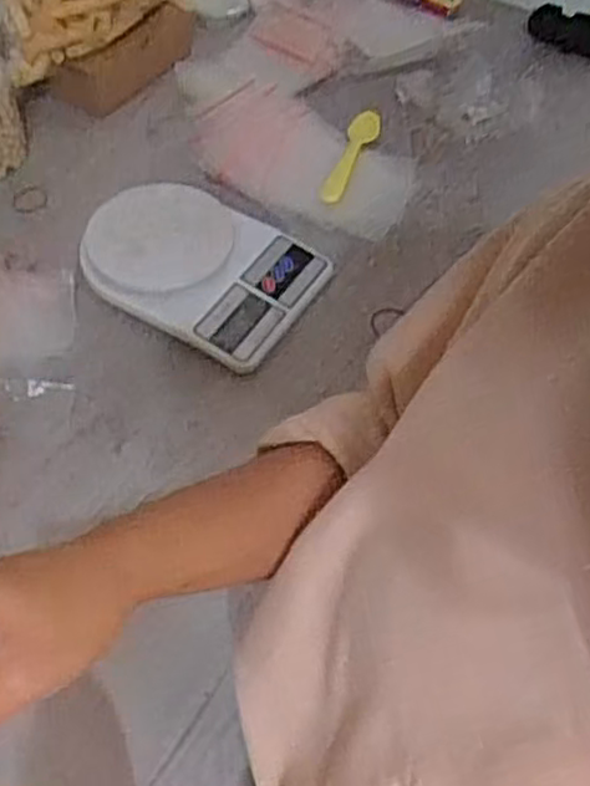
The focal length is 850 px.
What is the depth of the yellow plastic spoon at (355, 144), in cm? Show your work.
Opposite edges: (376, 111), (323, 201)
Actual size across the view ≈ 11.0 cm
Size in pixels = √((376 − 323)² + (201 − 111)²) = 104 px
Depth = focal length × actual size ÷ size in pixels = 850 × 11.0 ÷ 104 = 89.9 cm
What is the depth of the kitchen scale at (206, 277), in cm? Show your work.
Opposite edges: (93, 212), (296, 322)
Actual size across the view ≈ 20.8 cm
Size in pixels = √((296 − 93)² + (322 − 212)²) = 231 px
Depth = focal length × actual size ÷ size in pixels = 850 × 20.8 ÷ 231 = 76.5 cm
